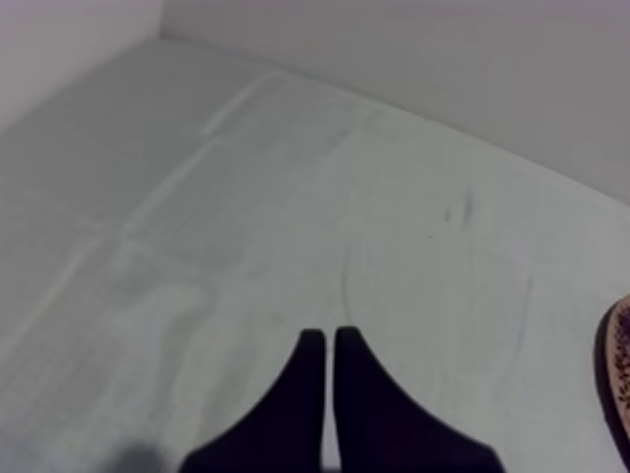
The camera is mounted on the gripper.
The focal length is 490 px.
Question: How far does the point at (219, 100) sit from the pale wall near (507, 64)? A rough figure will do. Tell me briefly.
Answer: That's roughly 38 cm.

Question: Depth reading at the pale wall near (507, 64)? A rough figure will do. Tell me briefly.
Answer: Looks like 59 cm.

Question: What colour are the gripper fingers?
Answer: Very dark, nearly black

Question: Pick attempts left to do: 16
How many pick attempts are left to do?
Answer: 16 attempts

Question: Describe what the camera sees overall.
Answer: The view looks over a mostly empty, pale surface with faint creases and smudges, bordered by plain pale walls. Two dark gripper fingers point in from the bottom, and part of a rounded, speckled object with a dark rim shows at the right edge.

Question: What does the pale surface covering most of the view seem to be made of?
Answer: It looks like a thin sheet of cloth or plastic, though the blur makes it hard to be certain.

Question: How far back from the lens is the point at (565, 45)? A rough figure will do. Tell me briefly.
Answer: Estimated at 54 cm.

